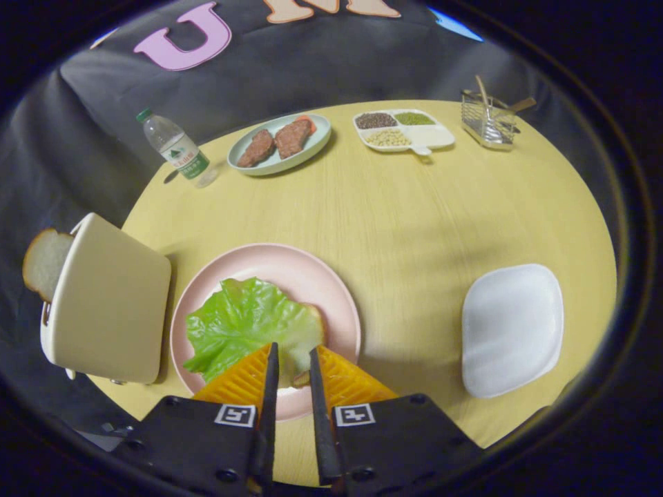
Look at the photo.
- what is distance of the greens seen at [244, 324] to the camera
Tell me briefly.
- Maybe 182 mm.
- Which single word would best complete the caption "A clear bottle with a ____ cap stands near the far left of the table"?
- Green
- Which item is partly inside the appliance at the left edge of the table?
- A slice of bread is partly inside the toaster.
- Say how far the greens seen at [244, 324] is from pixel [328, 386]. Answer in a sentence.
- I get 120 mm.
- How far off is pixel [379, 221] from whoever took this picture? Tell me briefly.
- Depth: 263 mm.
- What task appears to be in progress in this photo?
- A sandwich appears to be being assembled with a gripper.
